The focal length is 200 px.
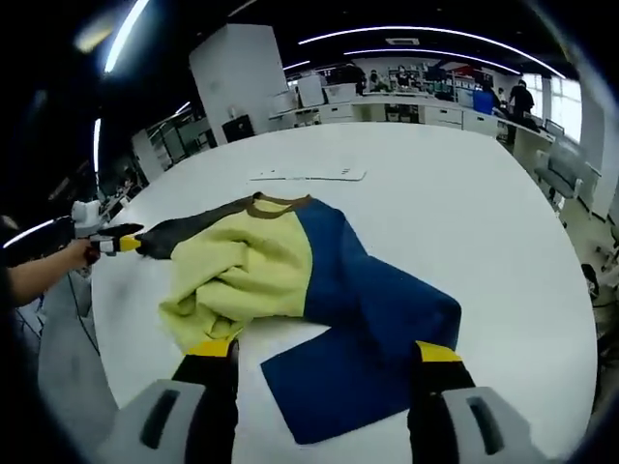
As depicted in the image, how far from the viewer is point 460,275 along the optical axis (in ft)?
0.606

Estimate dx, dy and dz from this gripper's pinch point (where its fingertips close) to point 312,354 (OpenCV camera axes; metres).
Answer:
(-0.017, 0.035, 0.029)

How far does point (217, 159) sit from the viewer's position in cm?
84.3

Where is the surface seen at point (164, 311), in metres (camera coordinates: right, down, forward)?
(-0.164, 0.068, 0.163)

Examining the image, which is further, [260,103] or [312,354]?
[260,103]

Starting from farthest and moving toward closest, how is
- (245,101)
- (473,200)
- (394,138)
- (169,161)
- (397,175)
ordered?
1. (169,161)
2. (245,101)
3. (394,138)
4. (397,175)
5. (473,200)

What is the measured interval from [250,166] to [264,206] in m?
0.311

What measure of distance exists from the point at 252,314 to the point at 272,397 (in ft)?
0.263

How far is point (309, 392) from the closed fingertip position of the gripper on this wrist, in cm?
6.2

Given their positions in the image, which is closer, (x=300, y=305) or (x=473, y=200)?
(x=300, y=305)

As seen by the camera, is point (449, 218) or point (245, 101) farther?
point (245, 101)

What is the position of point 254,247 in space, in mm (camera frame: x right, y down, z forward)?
(-90, 0, 273)

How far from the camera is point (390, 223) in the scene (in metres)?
0.267

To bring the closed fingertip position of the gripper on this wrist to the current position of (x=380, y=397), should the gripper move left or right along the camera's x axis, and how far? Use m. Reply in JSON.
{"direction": "right", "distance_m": 0.034}

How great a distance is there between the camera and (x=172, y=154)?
4.170 meters

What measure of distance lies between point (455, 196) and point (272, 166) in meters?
0.455

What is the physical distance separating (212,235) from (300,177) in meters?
0.226

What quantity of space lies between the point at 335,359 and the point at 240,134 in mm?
2864

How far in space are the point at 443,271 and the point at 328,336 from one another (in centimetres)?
14.2

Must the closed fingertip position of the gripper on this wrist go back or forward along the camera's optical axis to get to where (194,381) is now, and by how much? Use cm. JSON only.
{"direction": "back", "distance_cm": 6.8}

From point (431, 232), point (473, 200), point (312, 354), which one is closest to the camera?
point (312, 354)

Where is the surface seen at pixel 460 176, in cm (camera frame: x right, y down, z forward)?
(28.6, -14.5, 32.4)

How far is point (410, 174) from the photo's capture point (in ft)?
1.164

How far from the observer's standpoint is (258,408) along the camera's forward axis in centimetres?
12.6

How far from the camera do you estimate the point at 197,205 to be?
0.473 meters

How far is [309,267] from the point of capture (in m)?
0.217

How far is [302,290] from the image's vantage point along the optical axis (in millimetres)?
194
